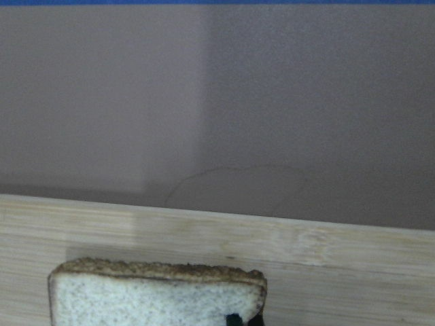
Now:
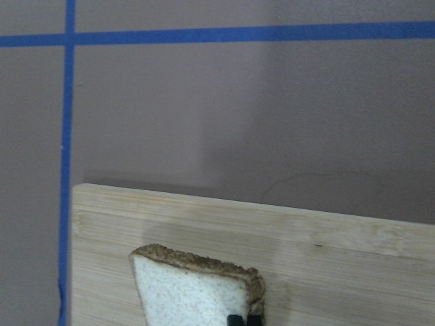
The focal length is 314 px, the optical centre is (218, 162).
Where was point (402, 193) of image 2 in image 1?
[327, 189]
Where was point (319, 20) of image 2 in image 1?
out of view
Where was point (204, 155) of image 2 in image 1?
[93, 148]
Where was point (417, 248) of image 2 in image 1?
[344, 255]
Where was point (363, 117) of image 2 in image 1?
[282, 99]
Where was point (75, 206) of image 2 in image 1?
out of view
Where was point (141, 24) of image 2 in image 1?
out of view
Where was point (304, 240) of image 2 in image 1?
[213, 251]
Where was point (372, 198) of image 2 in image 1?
[293, 196]
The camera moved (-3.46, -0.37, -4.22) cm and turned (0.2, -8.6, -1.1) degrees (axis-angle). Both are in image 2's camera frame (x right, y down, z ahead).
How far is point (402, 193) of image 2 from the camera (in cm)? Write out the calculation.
Match in image 1: (327, 189)
Lens distortion: small
With the camera's turn undone = (327, 189) rotated by (-0.2, 8.6, 1.1) degrees = (383, 195)
Shift in x = 383 − 402 = -19 px
Pixels from centre = 383 − 218 = 165 px
Depth = (focal length × move right − pixels from centre × move ahead) ÷ shift = (314 × (-3.46) − 165 × (-4.22)) ÷ (-19) = (-1086.44 − (-696.3)) ÷ (-19) = -390.14 ÷ (-19) = 20.5 cm
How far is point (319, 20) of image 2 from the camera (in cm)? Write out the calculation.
Match in image 1: out of view, so can't triangulate
Depth by eye ≈ 20.9 cm
